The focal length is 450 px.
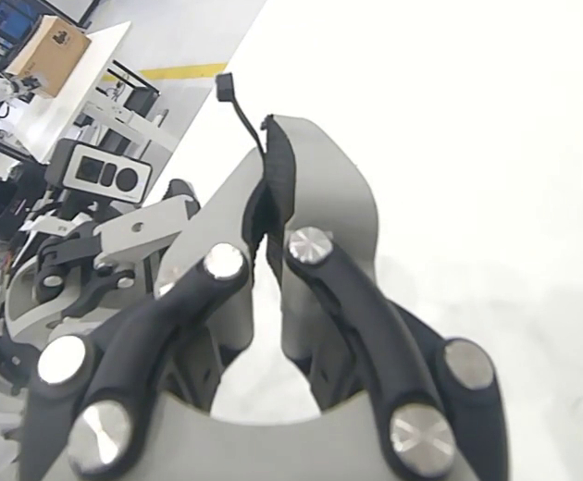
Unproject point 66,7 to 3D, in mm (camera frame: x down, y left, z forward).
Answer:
(-2572, 2470, 4100)

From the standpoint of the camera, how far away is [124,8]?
3489mm

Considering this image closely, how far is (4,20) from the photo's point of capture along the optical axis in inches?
130.88

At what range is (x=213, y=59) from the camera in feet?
6.64

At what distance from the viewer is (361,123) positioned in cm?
41.0

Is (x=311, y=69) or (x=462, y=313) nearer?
(x=462, y=313)

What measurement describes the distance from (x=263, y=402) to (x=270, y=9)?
1.838ft

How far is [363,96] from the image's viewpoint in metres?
0.42

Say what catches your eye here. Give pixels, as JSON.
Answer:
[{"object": "zip tie", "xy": [226, 86]}]

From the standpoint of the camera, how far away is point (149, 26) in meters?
2.88

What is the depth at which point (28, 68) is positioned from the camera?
1403mm

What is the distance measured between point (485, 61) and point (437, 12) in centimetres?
9.5

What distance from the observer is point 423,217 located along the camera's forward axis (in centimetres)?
33.8

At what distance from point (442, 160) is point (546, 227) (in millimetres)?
92

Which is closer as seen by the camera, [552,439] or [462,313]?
[552,439]

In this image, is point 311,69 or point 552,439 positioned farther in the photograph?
point 311,69

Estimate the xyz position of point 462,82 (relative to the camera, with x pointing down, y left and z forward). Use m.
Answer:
(-0.140, -0.152, 0.351)

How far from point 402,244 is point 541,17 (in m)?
0.22
